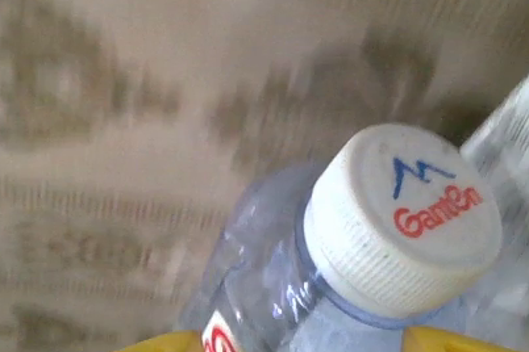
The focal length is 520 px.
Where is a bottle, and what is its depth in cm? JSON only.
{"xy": [350, 252], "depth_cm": 8.3}
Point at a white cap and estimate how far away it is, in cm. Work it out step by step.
Location: (403, 221)
Edge pixels: (336, 155), (461, 292)
Apparent size = sqrt((461 - 336)^2 + (292 - 155)^2) = 185 px
Actual size: about 3.1 cm
Distance = focal length * actual size / apparent size = 520 * 3.1 / 185 = 8.7 cm
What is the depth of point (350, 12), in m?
0.104
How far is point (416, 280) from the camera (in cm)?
8.1
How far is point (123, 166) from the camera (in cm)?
13.5
